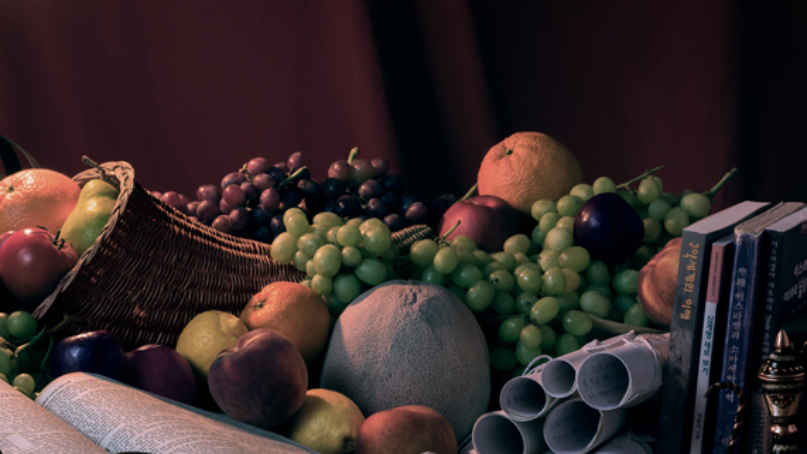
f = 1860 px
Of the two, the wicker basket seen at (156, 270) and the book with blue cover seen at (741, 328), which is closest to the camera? Should be the book with blue cover.
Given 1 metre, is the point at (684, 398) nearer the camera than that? No
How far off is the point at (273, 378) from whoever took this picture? The camera is 1.59 metres from the point at (273, 378).
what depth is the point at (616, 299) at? Its depth is about 1.77 metres.
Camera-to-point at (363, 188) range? Looks like 1.91 metres.
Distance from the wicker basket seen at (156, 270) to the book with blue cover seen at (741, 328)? About 0.55 metres, straight-line.
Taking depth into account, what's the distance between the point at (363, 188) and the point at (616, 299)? Close to 0.30 metres.
